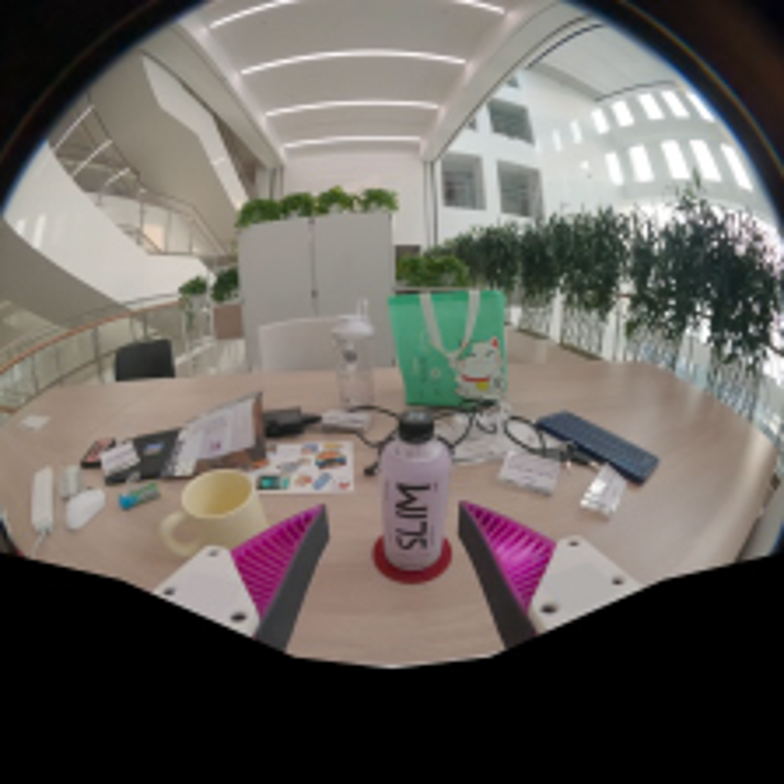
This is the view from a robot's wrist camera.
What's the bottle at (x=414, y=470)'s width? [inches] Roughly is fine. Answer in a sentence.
Side to side, the width of the bottle at (x=414, y=470) is about 2 in.

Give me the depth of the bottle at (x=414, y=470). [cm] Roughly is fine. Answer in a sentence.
The range from the camera to the bottle at (x=414, y=470) is 25 cm.

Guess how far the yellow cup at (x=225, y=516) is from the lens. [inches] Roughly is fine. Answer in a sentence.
Measured from the camera, the yellow cup at (x=225, y=516) is 10 in away.

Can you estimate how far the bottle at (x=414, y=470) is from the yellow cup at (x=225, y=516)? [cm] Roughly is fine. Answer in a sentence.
The estimated distance from the bottle at (x=414, y=470) to the yellow cup at (x=225, y=516) is 19 cm.

